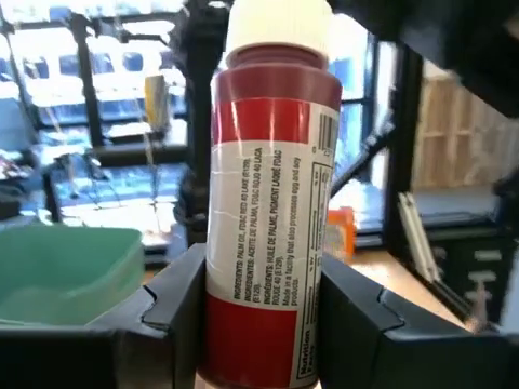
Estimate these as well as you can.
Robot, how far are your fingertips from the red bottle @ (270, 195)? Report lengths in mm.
Close to 37mm.
